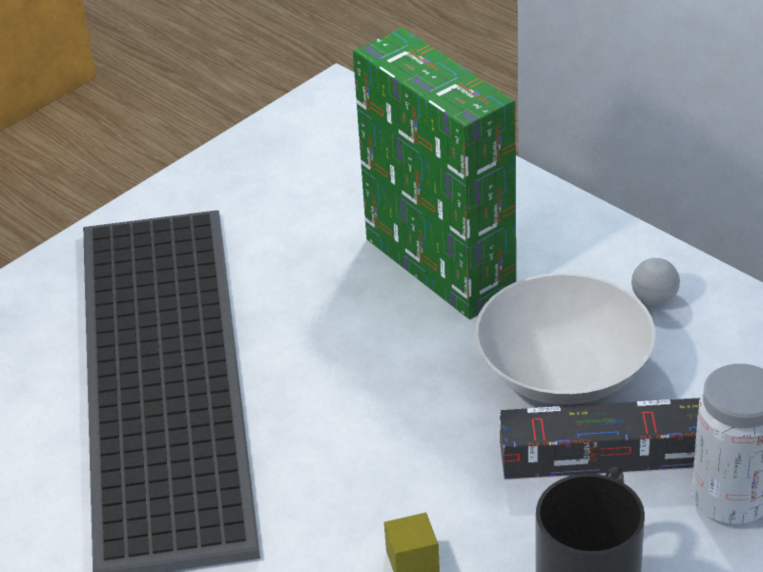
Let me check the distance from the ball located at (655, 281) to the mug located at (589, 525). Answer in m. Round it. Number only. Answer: 0.3
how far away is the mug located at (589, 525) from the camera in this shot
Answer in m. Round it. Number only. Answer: 1.4
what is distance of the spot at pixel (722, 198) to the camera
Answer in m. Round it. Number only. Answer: 2.1
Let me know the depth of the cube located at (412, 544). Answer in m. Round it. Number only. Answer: 1.4
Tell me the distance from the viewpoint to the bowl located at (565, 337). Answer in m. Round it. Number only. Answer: 1.6
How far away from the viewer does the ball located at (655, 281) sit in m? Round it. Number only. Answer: 1.6
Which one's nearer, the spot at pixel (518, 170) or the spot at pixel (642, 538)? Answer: spot at pixel (642, 538)
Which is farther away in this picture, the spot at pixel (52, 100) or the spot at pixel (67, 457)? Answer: spot at pixel (52, 100)
